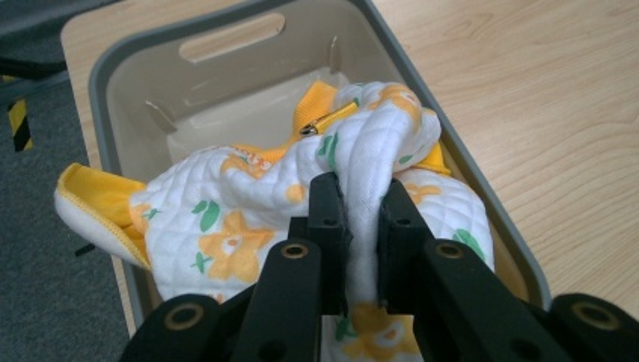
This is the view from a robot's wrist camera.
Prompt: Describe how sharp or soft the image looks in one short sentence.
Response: The image is slightly soft and grainy, but the main objects are still clear.

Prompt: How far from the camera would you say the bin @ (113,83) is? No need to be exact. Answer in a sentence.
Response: The bin @ (113,83) sits 22 cm from the camera.

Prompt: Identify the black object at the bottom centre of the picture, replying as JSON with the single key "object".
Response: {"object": "robot gripper"}

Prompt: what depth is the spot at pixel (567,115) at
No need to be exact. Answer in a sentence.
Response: The distance from the camera to the spot at pixel (567,115) is 29 cm.

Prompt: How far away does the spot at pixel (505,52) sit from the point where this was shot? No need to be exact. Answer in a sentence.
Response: The range from the camera to the spot at pixel (505,52) is 32 cm.

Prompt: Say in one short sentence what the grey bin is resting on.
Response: The grey bin is resting on a light wood-grain table.

